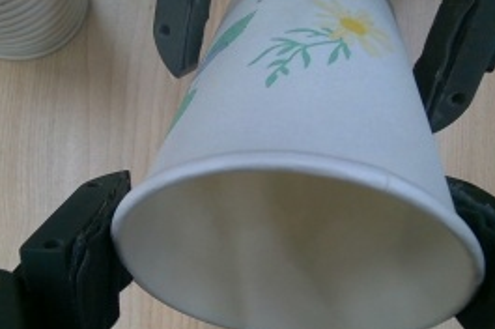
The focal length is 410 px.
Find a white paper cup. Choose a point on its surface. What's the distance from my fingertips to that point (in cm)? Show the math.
Where the fingertips would meet: at (267, 199), depth ≈ 11.2 cm
White paper cup: at (309, 152), depth ≈ 5.5 cm
Ahead = object depth − fingertip depth = 5.5 − 11.2 = -5.7 cm
Right of the fingertips ≈ 0.1 cm
Down from the fingertips ≈ -0.7 cm
Straight-line distance = √(ahead² + right² + down²) = √((-5.7)² + 0.1² + (-0.7)²) = 5.7 cm
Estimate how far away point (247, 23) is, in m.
0.08
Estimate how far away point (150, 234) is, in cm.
8.5
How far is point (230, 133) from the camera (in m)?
0.06
